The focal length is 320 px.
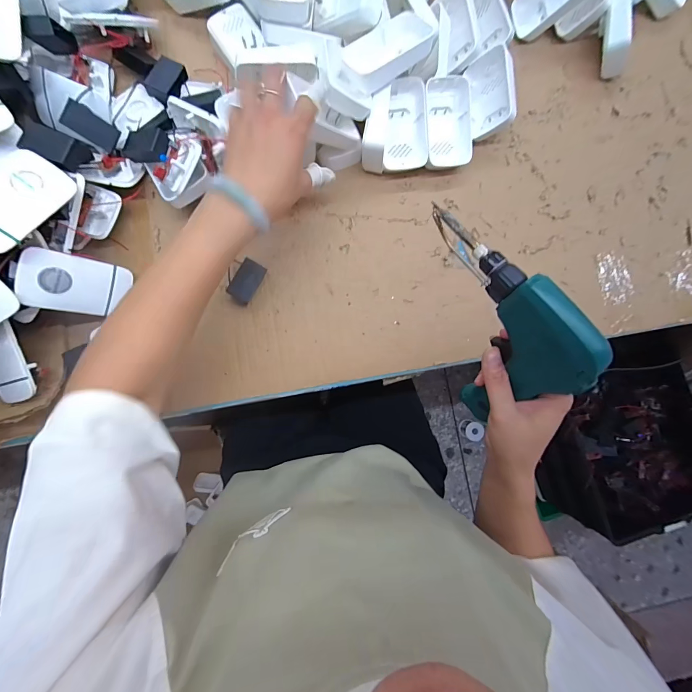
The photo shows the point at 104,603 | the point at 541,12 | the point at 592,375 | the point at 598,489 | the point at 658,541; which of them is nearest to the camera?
the point at 104,603

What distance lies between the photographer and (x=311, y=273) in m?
0.409

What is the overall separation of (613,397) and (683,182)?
57.9cm

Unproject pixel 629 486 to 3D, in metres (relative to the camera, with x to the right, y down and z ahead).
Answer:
(0.759, 0.375, 0.866)

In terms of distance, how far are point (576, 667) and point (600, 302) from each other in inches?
15.10

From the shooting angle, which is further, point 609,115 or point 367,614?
point 609,115

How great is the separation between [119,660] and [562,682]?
0.249m

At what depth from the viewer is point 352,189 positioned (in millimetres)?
419

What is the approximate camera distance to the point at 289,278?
16.07 inches

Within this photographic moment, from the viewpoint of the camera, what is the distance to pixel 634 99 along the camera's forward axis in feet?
1.472

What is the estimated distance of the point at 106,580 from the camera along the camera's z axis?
0.184 m

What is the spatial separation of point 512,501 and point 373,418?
317 mm

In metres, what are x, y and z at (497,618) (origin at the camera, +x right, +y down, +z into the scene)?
(0.099, 0.179, 0.213)

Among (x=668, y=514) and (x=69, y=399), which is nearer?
(x=69, y=399)

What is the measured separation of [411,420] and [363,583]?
411 millimetres

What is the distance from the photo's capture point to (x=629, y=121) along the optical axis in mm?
444

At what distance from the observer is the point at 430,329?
0.412 metres

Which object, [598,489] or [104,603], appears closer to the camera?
[104,603]

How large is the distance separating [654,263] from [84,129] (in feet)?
2.317

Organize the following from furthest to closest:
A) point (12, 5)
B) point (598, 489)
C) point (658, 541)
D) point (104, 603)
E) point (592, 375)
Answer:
point (658, 541)
point (598, 489)
point (12, 5)
point (592, 375)
point (104, 603)

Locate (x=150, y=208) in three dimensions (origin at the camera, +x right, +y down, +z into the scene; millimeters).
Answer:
(-243, -171, 403)

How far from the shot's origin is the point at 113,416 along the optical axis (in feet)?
0.814

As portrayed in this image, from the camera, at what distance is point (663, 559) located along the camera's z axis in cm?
117.2
